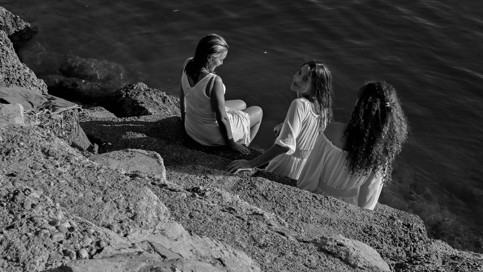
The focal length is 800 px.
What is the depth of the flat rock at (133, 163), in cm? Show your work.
Edges: (92, 158), (165, 167)
True span ≈ 46.7 cm
Apparent span = √((165 - 92)² + (167 - 158)²) = 74 px
Depth = focal length · true span / apparent span = 800 · 46.7 / 74 = 504.9 cm
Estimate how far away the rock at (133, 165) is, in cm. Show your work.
Edges: (92, 160), (165, 170)
True span ≈ 47.0 cm
Apparent span = √((165 - 92)² + (170 - 160)²) = 74 px
Depth = focal length · true span / apparent span = 800 · 47.0 / 74 = 508.1 cm
